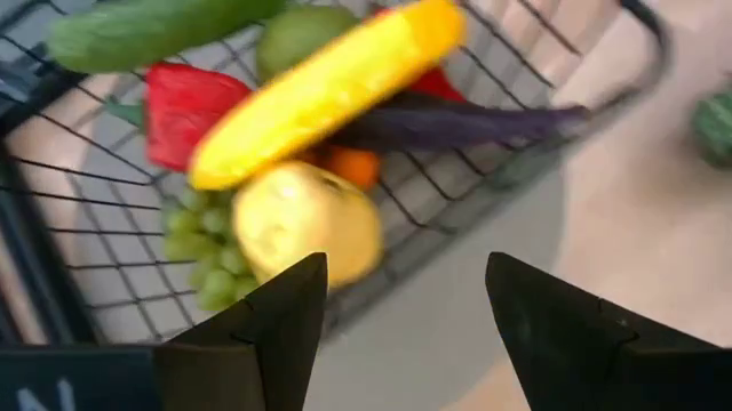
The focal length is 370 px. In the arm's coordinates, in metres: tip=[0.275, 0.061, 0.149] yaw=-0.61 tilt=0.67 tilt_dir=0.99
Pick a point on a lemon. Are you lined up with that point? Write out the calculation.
Lemon: at (305, 219)
Where the gripper would land if lowered vertically: (389, 306)
Offset right in the image ≈ -0.037 m
Offset up in the image ≈ 0.029 m
Image right, in the arm's axes = (cos(yaw), sin(yaw)) = (cos(-0.61), sin(-0.61)) = (0.820, -0.573)
Image up, in the arm's axes = (-sin(yaw), cos(yaw)) = (0.573, 0.820)
Move = offset right × image right + offset up × image up = -0.037 × (0.820, -0.573) + 0.029 × (0.573, 0.820) = (-0.014, 0.045) m
Goal = tip + move = (0.275, 0.061) + (-0.014, 0.045) = (0.261, 0.106) m
Length of the move = √((-0.014)² + 0.045²) = 0.047 m
Lined up (within 0.02 m)? 0.047 ≥ 0.02, so no
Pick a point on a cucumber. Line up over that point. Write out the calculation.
Cucumber: at (149, 27)
Where the gripper would land if lowered vertically: (389, 306)
Offset right in the image ≈ -0.123 m
Offset up in the image ≈ 0.130 m
Image right, in the arm's axes = (cos(yaw), sin(yaw)) = (cos(-0.61), sin(-0.61)) = (0.820, -0.573)
Image up, in the arm's axes = (-sin(yaw), cos(yaw)) = (0.573, 0.820)
Move = offset right × image right + offset up × image up = -0.123 × (0.820, -0.573) + 0.130 × (0.573, 0.820) = (-0.026, 0.177) m
Goal = tip + move = (0.275, 0.061) + (-0.026, 0.177) = (0.249, 0.238) m
Length of the move = √((-0.026)² + 0.177²) = 0.179 m
Already lined up (within 0.02 m)? 0.179 ≥ 0.02, so no
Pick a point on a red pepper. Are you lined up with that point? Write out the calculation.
Red pepper: at (182, 105)
Where the gripper would land if lowered vertically: (389, 306)
Offset right in the image ≈ -0.113 m
Offset up in the image ≈ 0.100 m
Image right, in the arm's axes = (cos(yaw), sin(yaw)) = (cos(-0.61), sin(-0.61)) = (0.820, -0.573)
Image up, in the arm's axes = (-sin(yaw), cos(yaw)) = (0.573, 0.820)
Move = offset right × image right + offset up × image up = -0.113 × (0.820, -0.573) + 0.100 × (0.573, 0.820) = (-0.035, 0.147) m
Goal = tip + move = (0.275, 0.061) + (-0.035, 0.147) = (0.240, 0.208) m
Length of the move = √((-0.035)² + 0.147²) = 0.151 m
Lined up (within 0.02 m)? 0.151 ≥ 0.02, so no
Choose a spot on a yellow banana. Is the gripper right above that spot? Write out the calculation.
Yellow banana: at (326, 88)
Where the gripper would land if lowered vertically: (389, 306)
Offset right in the image ≈ -0.030 m
Offset up in the image ≈ 0.092 m
Image right, in the arm's axes = (cos(yaw), sin(yaw)) = (cos(-0.61), sin(-0.61)) = (0.820, -0.573)
Image up, in the arm's axes = (-sin(yaw), cos(yaw)) = (0.573, 0.820)
Move = offset right × image right + offset up × image up = -0.030 × (0.820, -0.573) + 0.092 × (0.573, 0.820) = (0.028, 0.093) m
Goal = tip + move = (0.275, 0.061) + (0.028, 0.093) = (0.303, 0.154) m
Length of the move = √(0.028² + 0.093²) = 0.097 m
Lined up (within 0.02 m)? 0.097 ≥ 0.02, so no
